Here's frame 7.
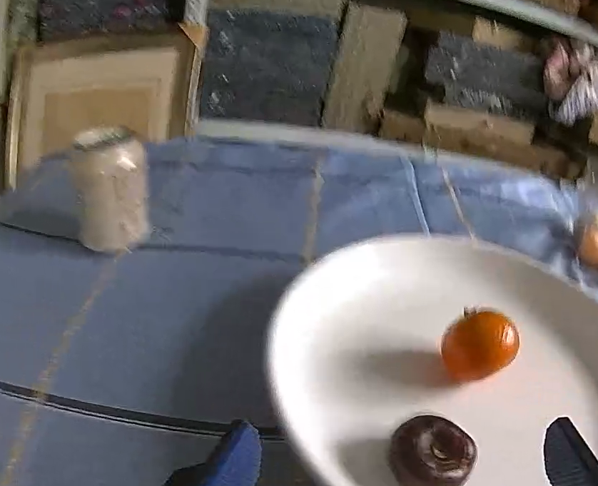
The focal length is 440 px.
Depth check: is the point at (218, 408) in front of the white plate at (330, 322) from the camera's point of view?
yes
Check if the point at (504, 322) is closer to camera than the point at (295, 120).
yes
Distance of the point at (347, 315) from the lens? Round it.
Estimated at 11 inches.
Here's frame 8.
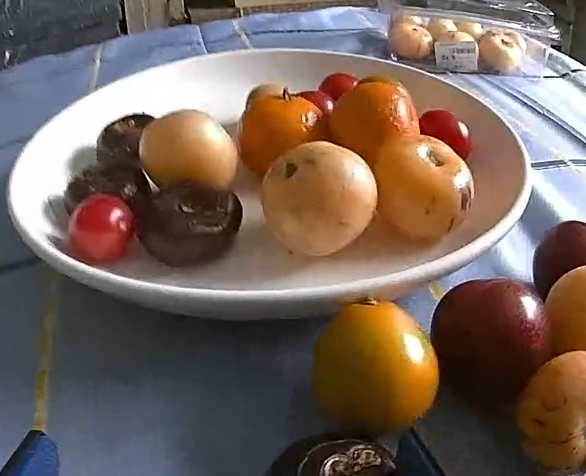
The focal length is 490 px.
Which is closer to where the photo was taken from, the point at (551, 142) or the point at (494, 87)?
The point at (551, 142) is the nearer one.
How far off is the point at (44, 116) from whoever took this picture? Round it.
14 inches, roughly.
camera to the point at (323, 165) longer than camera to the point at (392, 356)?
yes
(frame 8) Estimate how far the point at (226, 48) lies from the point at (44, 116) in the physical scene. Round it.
The distance is about 8 inches.
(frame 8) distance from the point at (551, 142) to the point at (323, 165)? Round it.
I get 9 inches.
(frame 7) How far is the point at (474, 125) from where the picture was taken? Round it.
Roughly 48 inches.
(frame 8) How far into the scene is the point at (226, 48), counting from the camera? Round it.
Maybe 19 inches.
